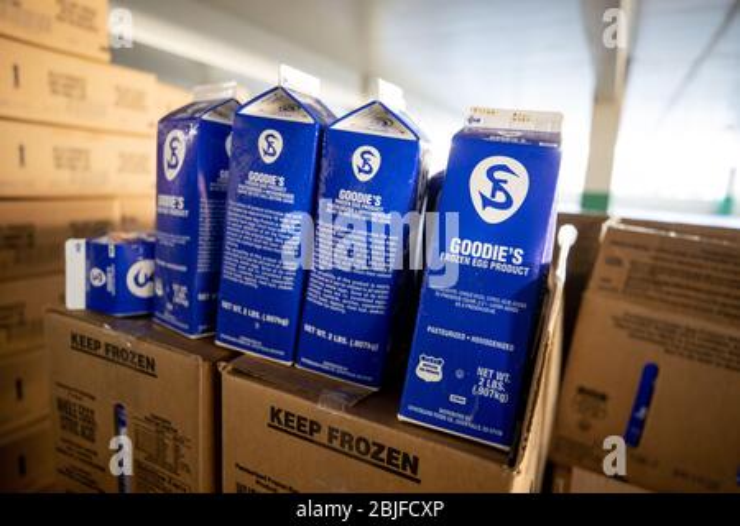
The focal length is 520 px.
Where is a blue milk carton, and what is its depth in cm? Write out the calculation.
Position in the image: (485, 276)
Edges: (459, 434), (515, 112)
Size in the image = √((515 - 459)² + (434 - 112)²) = 327 px
Real size ≈ 21.4 cm
Distance from the camera = focal length · real size / size in the image = 520 · 21.4 / 327 = 34.0 cm
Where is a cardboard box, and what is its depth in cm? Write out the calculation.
Position in the image: (370, 433)
Edges: (222, 436), (551, 423)
Size in the image = √((551 - 222)² + (436 - 423)²) = 329 px
Real size ≈ 24.3 cm
Distance from the camera = focal length · real size / size in the image = 520 · 24.3 / 329 = 38.4 cm
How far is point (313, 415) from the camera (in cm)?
38.5
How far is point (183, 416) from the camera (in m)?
0.438
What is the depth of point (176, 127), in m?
0.454
